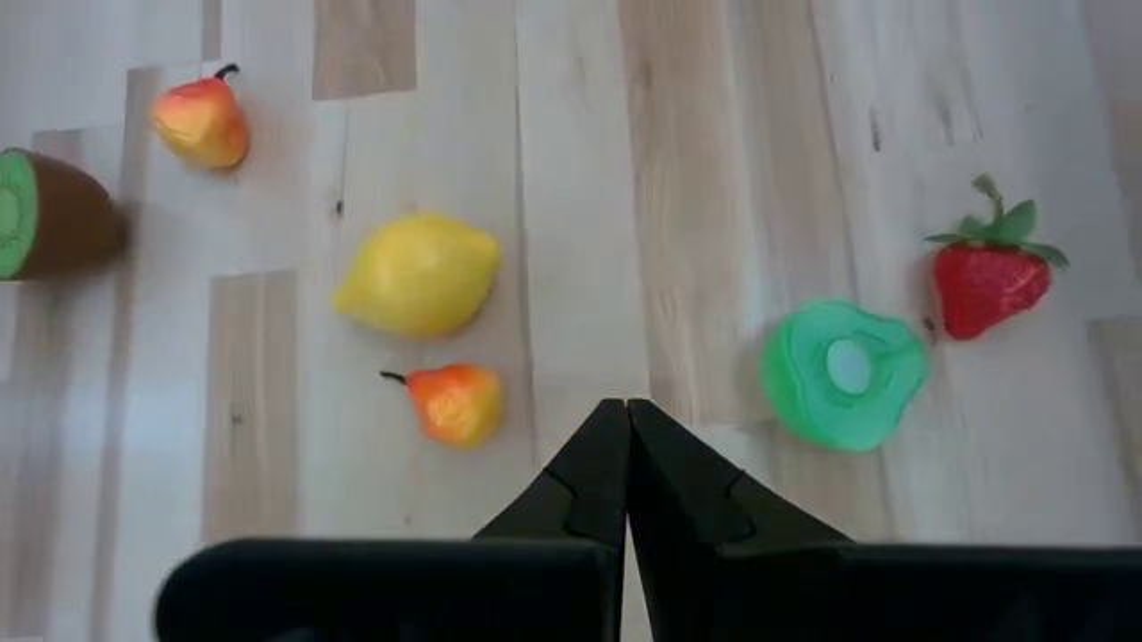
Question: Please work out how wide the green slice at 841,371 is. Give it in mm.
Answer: 52 millimetres wide.

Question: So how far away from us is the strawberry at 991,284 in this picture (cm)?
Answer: It's roughly 18.4 centimetres from the lens.

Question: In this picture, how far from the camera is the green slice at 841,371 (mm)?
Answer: The green slice at 841,371 sits about 186 millimetres away.

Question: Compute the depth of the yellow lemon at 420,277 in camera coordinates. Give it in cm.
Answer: Approximately 19.4 centimetres.

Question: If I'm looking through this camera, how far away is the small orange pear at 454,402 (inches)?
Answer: Approximately 7.6 inches.

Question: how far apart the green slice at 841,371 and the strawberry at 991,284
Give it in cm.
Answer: 5.5 centimetres or so.

